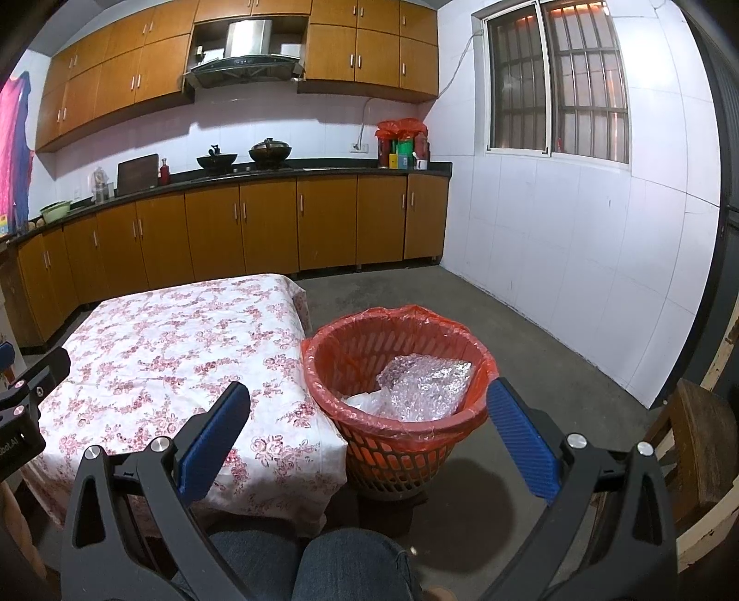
Q1. is the floral cloth near column 175, row 342 further away than 0.85 m from cam
Reply YES or NO.
A1. NO.

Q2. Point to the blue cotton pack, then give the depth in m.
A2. Blue cotton pack not found.

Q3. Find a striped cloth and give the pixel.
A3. Not found.

Q4. Give me the direct distance from point column 203, row 155 to point column 388, row 294. (Unit: m)
A4. Around 1.83 m.

Q5. Please report the distance between the lens and point column 581, row 266. (Unit: m)
A5. Around 1.15 m.

